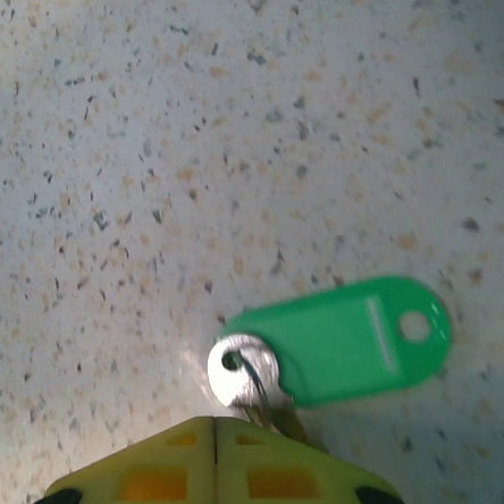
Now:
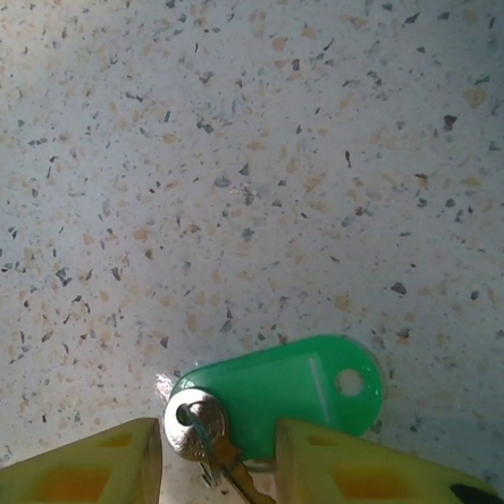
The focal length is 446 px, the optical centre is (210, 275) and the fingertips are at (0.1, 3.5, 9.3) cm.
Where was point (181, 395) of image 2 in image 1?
[227, 341]
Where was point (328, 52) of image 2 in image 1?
out of view
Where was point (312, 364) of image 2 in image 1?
[372, 308]
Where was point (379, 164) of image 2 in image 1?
[453, 90]
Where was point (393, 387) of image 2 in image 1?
[461, 331]
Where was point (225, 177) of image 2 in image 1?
[277, 111]
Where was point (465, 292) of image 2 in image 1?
out of view
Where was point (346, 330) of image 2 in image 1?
[410, 271]
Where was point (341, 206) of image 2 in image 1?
[407, 138]
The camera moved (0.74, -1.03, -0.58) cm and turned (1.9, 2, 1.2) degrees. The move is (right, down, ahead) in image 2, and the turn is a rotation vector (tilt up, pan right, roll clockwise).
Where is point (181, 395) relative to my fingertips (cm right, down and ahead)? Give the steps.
In image 1: (227, 341)
Lens distortion: small
Corrected for the turn = (227, 341) rotated by (-1.9, -2, -1.2) degrees = (213, 356)
Parallax in y = 356 - 395 = -39 px
Pixels from centre = 356 - 275 = 81 px
Depth = (focal length × move down - pixels from centre × move ahead) / parallax = (446 × (-1.03) - 81 × (-0.58)) / (-39) = (-459.38 - (-46.98)) / (-39) = -412.4 / (-39) = 10.6 cm
Right of the camera = (x - centre x) × depth / focal length = (181 - 210) × 10.6 / 446 = -0.7 cm
Down from the camera = (y - centre y) × depth / focal length = (395 - 275) × 10.6 / 446 = 2.9 cm
From the fingertips = (right, down, depth) - fingertips = (-0.7, 2.9, 10.6) - (0.1, 3.5, 9.3) = (-0.8, -0.6, 1.3) cm
Between the fingers? maybe
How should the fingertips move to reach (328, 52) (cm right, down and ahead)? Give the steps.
In image 1: out of view, so can't triangulate
Estimated depth ≈ 10.1 cm
Right of the camera = (x - centre x) × depth / focal length = (328 - 210) × 10.1 / 446 = 2.7 cm
Down from the camera = (y - centre y) × depth / focal length = (52 - 275) × 10.1 / 446 = -5.0 cm
From the fingertips = (right, down, depth) - fingertips = (2.7, -5.0, 10.1) - (0.1, 3.5, 9.3) = (2.6, -8.5, 0.8) cm
Between the fingers? no
